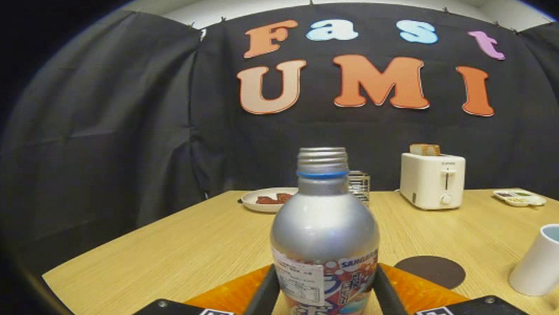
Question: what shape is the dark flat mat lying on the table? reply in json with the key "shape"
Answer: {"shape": "round"}

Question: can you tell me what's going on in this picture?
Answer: a gripper is at a silver bottle on a wooden table, with a toaster, a plate of food and a mug around it and big colorful letters on a black curtain behind.

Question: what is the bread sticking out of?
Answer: the white toaster

Question: I want to know how far the counter seen at (160, 263) is from the point at (178, 294).
Answer: 10.4 cm

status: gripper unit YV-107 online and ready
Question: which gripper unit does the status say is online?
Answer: YV-107

